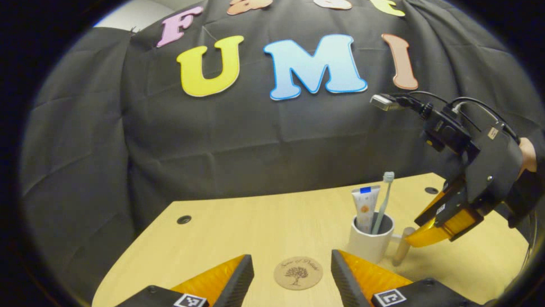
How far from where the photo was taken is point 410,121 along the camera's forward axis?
0.635m

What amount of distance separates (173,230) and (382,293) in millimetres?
641

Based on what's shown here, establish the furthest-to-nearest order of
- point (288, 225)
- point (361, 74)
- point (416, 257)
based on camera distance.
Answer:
point (361, 74) → point (288, 225) → point (416, 257)

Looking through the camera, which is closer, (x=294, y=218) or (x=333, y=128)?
(x=294, y=218)

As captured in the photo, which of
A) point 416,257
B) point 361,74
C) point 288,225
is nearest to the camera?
point 416,257

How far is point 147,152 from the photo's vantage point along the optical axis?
795mm

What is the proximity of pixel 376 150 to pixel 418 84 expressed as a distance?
1.483 feet

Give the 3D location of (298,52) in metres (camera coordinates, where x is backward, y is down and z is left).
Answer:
(-0.683, -0.521, -0.101)

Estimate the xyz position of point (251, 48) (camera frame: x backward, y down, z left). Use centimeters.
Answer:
(-71.5, -57.2, 10.8)

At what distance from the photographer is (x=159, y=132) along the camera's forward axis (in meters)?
0.776

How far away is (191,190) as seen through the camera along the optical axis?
0.791 meters

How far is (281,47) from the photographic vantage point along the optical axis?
2.257 ft

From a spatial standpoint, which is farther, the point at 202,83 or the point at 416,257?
the point at 202,83

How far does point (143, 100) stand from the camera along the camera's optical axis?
0.761 metres

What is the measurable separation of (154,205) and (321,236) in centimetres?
92.0

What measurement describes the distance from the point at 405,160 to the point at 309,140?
0.462 meters

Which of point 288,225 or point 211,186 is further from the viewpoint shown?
point 211,186

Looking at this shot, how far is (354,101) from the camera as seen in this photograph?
2.249 feet

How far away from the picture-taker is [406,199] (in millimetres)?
466

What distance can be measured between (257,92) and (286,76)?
145 millimetres

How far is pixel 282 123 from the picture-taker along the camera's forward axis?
0.729 m

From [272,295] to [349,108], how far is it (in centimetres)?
76.9

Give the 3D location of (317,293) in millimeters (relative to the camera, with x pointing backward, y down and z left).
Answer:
(-227, 289, -78)
